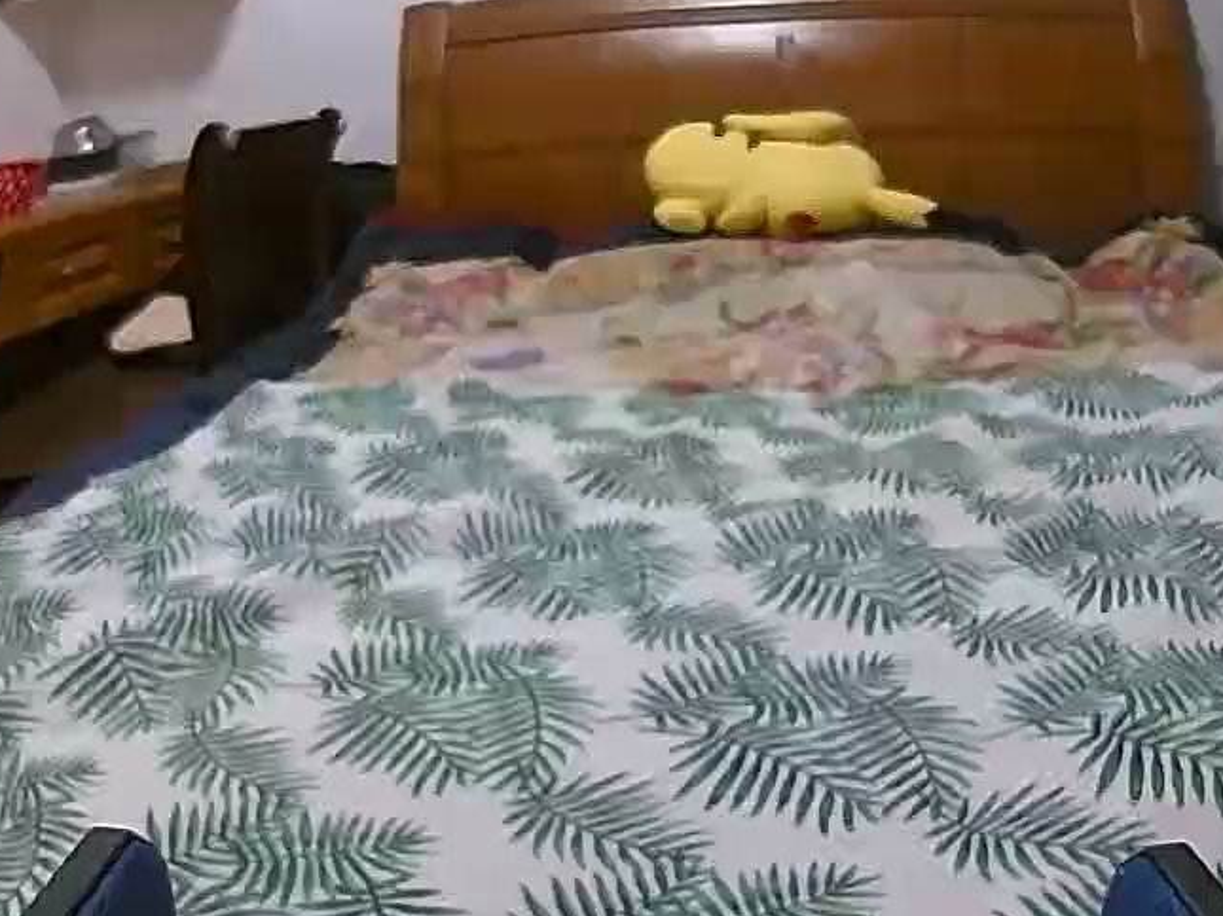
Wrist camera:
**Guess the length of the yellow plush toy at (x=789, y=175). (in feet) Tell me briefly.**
around 1.2 feet

